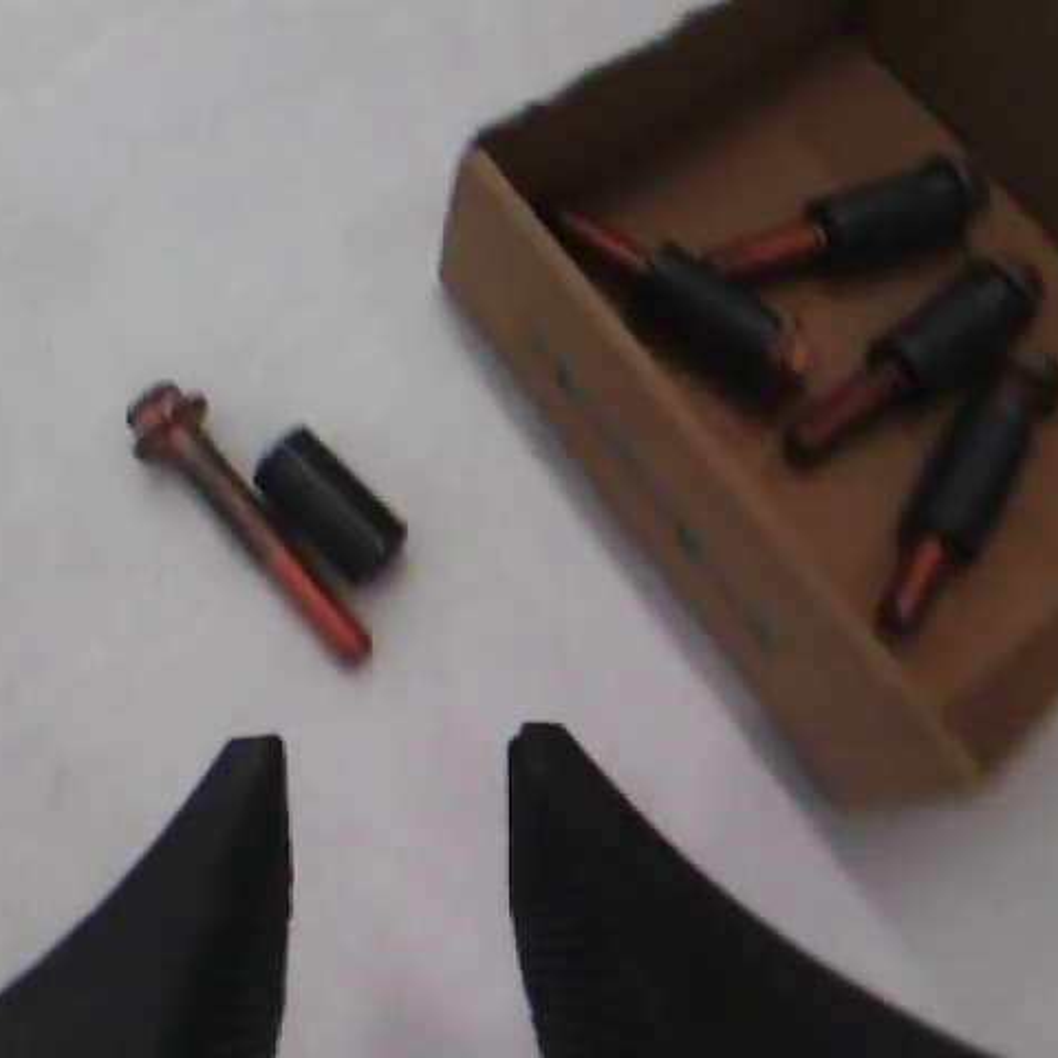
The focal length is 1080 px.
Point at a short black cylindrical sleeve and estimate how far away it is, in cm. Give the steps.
Pixel: (331, 503)
Endpoints: (270, 448), (390, 568)
Size in pixels = sqrt((390 - 270)**2 + (568 - 448)**2) = 170 px
Real size ~ 3.7 cm
Distance = focal length * real size / size in pixels = 1080 * 3.7 / 170 = 23.5 cm
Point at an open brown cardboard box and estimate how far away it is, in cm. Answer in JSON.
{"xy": [660, 532], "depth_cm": 23.8}
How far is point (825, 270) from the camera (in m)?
0.27
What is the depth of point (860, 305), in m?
0.27
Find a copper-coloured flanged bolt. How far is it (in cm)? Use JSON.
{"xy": [252, 527], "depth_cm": 23.8}
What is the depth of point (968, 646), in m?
0.25
